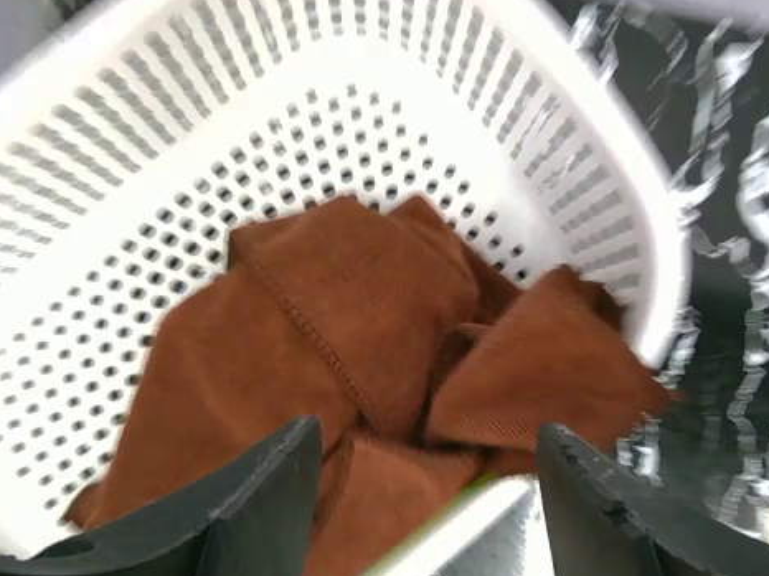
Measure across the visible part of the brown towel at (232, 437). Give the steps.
Actual span ≈ 24.6 cm
Edges: (76, 521), (516, 288)
Span in pixels = √((516 - 76)² + (521 - 288)²) = 498 px
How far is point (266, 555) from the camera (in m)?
0.10
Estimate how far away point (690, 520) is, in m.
0.09
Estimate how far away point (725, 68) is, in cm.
33.8
